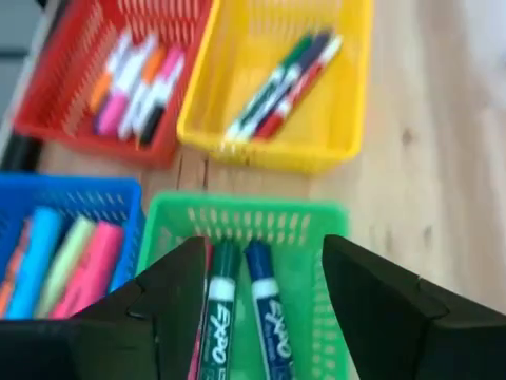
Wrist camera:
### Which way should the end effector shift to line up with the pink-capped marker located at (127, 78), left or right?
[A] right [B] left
B

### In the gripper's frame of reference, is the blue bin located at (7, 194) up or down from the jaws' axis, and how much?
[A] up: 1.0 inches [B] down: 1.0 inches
B

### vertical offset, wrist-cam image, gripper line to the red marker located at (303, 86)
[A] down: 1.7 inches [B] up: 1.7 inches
B

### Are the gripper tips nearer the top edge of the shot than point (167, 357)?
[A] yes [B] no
A

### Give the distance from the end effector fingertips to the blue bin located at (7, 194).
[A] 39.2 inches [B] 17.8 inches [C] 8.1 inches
C

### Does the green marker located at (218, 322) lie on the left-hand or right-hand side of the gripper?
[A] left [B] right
A

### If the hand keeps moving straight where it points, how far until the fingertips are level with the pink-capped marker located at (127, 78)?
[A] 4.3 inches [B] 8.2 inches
B

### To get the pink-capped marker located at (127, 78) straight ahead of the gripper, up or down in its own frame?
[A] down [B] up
B

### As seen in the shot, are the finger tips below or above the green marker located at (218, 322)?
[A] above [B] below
A

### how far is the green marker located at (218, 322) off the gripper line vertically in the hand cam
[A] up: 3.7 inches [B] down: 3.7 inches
B

